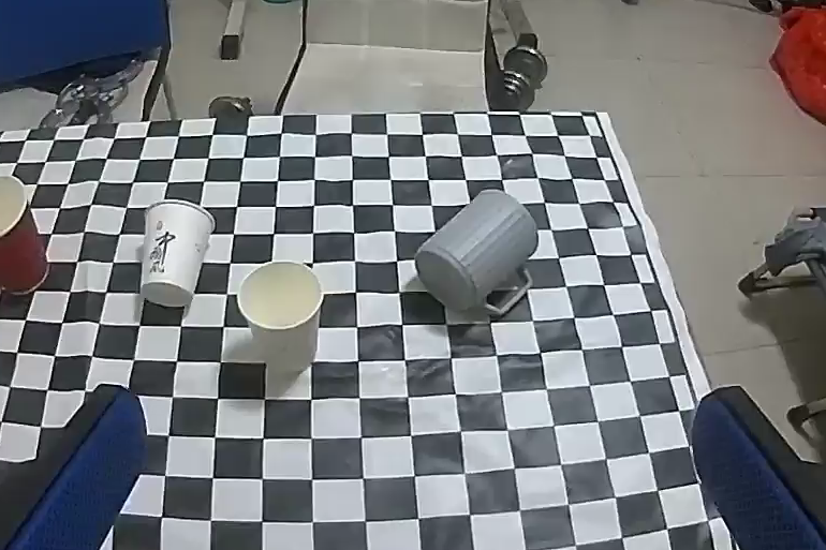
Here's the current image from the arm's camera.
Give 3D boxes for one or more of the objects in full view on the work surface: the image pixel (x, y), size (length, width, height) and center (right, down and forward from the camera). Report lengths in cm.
white paper cup: [280, 302], [7.0, 6.6, 8.8], [-11.7, 4.6, 58.9] cm
gray mug: [476, 262], [10.5, 8.2, 7.8], [6.7, -1.2, 65.3] cm
white paper cup: [177, 233], [8.8, 6.3, 6.8], [-23.3, -1.2, 63.3] cm

